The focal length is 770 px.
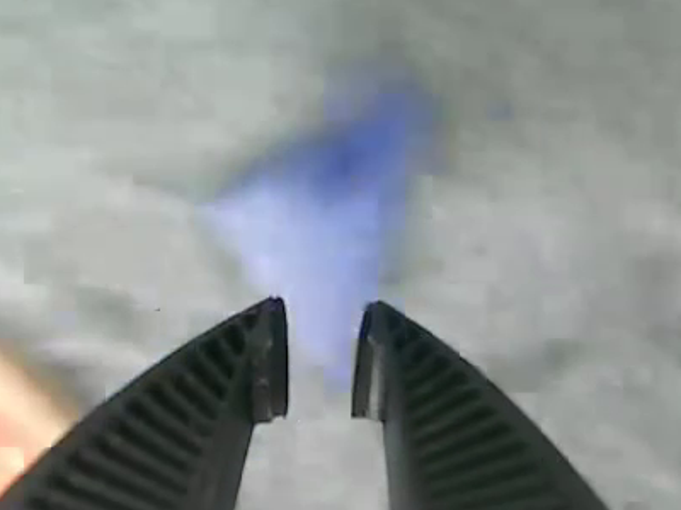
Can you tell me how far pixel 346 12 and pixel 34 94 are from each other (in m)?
0.066

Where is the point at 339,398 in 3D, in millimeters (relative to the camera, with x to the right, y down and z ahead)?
(0, 32, 178)

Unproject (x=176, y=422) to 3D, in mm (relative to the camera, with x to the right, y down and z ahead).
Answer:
(-21, 21, 100)

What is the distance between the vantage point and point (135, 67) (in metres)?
0.151

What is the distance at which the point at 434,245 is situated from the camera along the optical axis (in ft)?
0.532

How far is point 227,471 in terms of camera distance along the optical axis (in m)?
0.104

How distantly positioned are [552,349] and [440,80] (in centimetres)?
6.3

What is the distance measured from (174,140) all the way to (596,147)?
0.277ft

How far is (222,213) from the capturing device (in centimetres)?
16.2

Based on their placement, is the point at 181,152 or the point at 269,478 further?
the point at 269,478

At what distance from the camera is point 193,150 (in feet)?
0.515

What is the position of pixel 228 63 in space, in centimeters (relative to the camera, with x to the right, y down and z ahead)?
(-2.2, -3.8, 15.0)

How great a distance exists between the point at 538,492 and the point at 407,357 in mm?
30

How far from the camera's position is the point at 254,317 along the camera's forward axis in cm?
12.2

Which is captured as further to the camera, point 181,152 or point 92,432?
point 181,152

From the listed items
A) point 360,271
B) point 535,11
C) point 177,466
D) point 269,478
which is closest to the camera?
point 177,466

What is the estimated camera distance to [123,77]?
0.152 meters

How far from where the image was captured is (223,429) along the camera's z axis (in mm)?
103

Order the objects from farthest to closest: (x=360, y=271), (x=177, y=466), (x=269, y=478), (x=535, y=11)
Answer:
(x=269, y=478), (x=360, y=271), (x=535, y=11), (x=177, y=466)

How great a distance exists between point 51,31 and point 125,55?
1.5 centimetres

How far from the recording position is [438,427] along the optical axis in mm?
101

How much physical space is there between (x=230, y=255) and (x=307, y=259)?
17 millimetres
